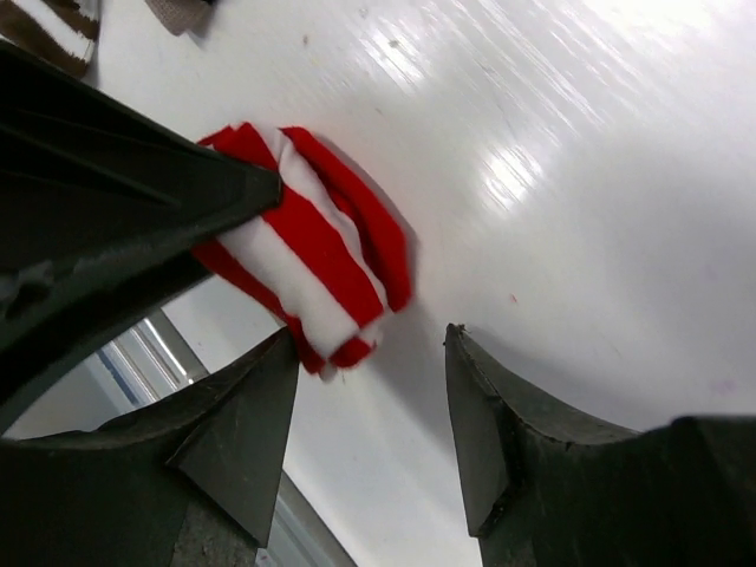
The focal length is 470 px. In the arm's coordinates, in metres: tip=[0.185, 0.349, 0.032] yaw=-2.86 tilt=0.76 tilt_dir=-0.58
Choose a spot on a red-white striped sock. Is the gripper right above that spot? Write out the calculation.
Red-white striped sock: at (321, 259)
Spot straight below the gripper: (371, 338)
Offset right in the image ≈ -0.009 m
Offset up in the image ≈ 0.028 m
Image right, in the arm's axes = (cos(yaw), sin(yaw)) = (cos(-2.86), sin(-2.86)) = (-0.961, -0.278)
Image up, in the arm's axes = (-sin(yaw), cos(yaw)) = (0.278, -0.961)
Move = offset right × image right + offset up × image up = -0.009 × (-0.961, -0.278) + 0.028 × (0.278, -0.961) = (0.016, -0.024) m
Goal = tip + move = (0.185, 0.349) + (0.016, -0.024) = (0.201, 0.325) m
Length of the move = √(0.016² + (-0.024)²) = 0.029 m
Lined up (within 0.02 m)? 0.029 ≥ 0.02, so no
